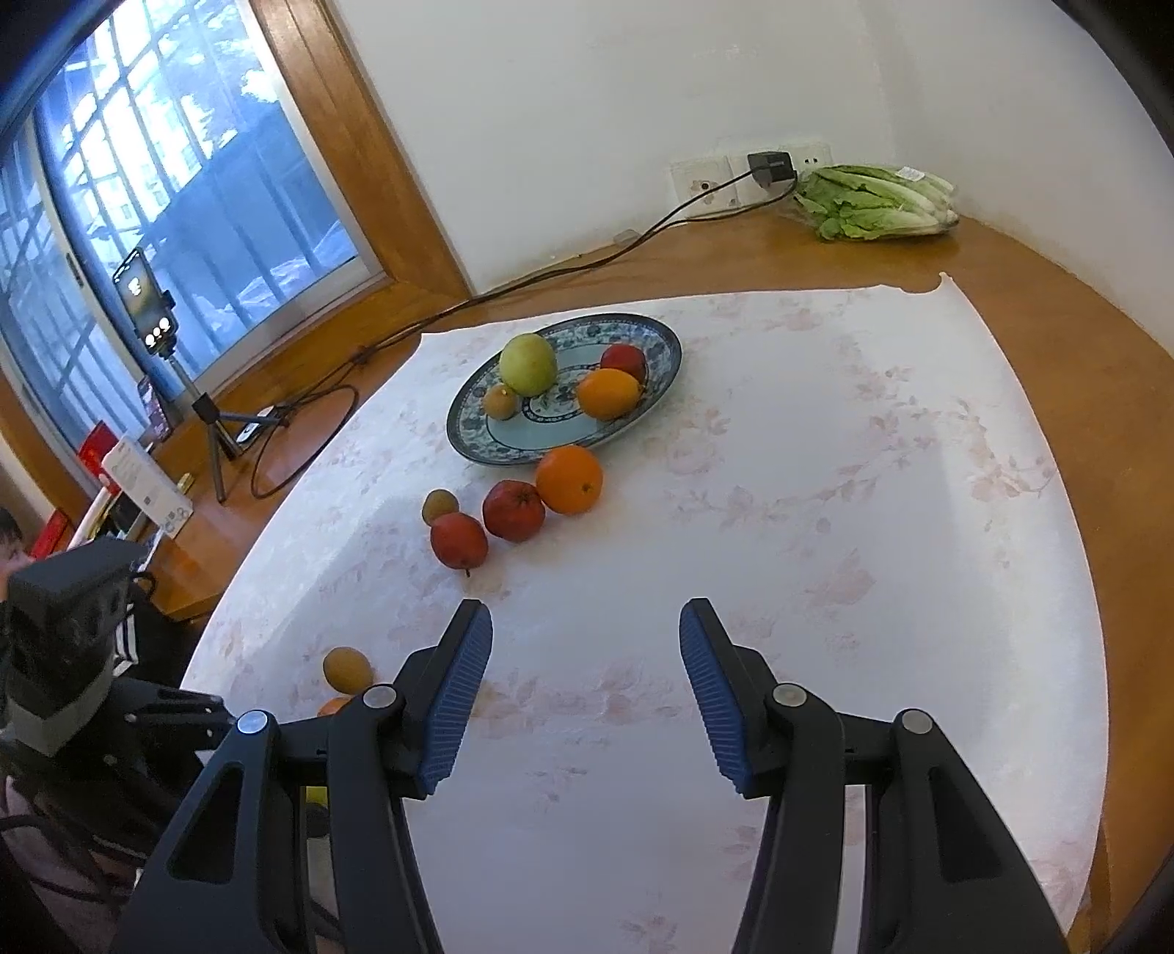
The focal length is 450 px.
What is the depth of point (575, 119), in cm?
44.8
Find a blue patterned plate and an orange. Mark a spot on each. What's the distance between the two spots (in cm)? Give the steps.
Blue patterned plate: at (548, 422), depth ~ 30.4 cm
Orange: at (569, 478), depth ~ 22.7 cm
Difference in the image plane ~ 4.4 cm
Depth difference = 30.4 - 22.7 = 7.7 cm
Distance = sqrt(difference in the image plane**2 + depth difference**2) = sqrt(4.4**2 + 7.7**2) = 8.9 cm
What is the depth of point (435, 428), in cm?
35.9
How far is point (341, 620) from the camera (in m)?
0.247
